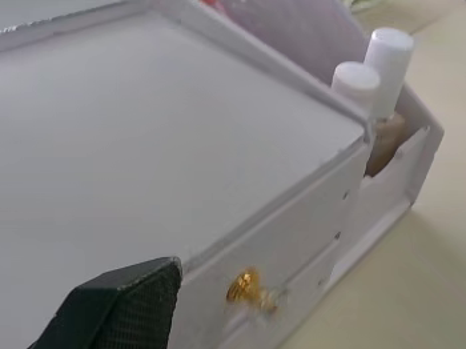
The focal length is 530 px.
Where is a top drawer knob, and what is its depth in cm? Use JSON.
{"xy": [245, 291], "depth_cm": 17.3}
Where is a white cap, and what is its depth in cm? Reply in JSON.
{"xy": [354, 80], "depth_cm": 25.1}
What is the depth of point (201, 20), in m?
0.230
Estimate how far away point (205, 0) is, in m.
0.295
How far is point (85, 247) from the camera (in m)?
0.143
